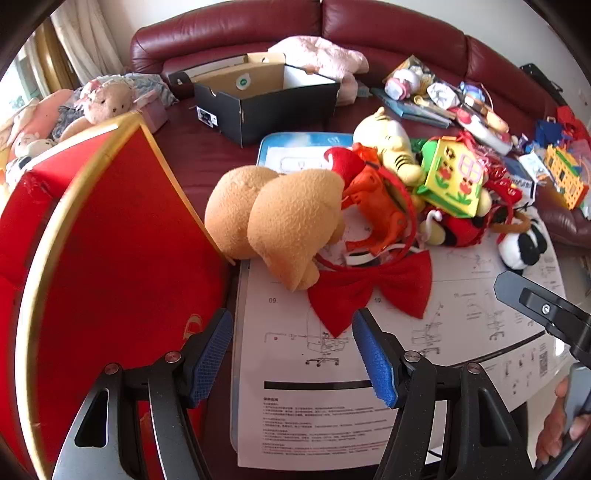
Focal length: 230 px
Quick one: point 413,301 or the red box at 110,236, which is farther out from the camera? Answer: Point 413,301.
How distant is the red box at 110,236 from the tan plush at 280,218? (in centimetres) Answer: Around 13.7cm.
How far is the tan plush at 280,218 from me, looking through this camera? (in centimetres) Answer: Around 19.8cm.
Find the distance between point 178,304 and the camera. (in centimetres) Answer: Around 17.8cm.
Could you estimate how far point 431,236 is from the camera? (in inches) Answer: Around 11.1in.
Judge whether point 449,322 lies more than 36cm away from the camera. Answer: No.
